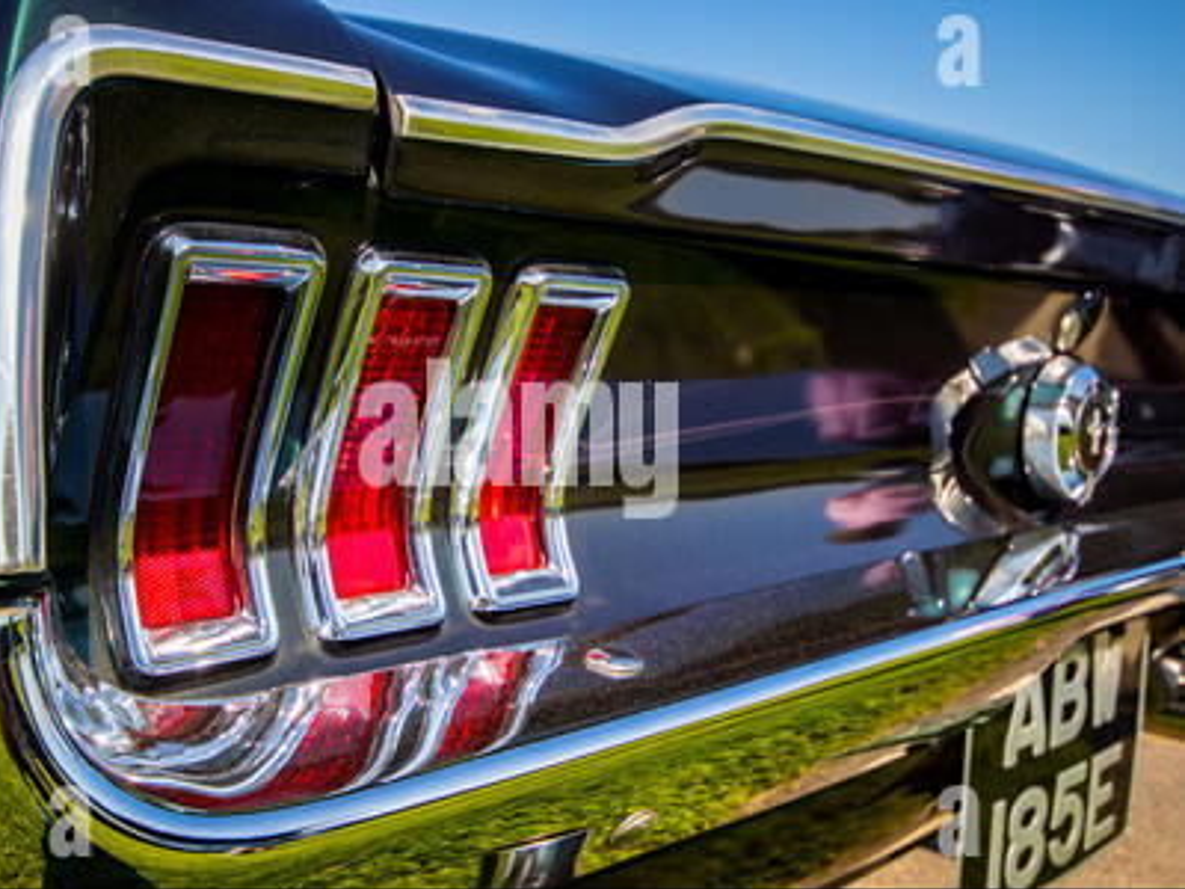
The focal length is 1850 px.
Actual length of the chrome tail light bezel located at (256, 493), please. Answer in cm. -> 20.2 centimetres.
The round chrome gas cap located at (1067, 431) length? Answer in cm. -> 9.6 centimetres.
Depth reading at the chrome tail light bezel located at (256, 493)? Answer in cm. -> 91.2 centimetres.
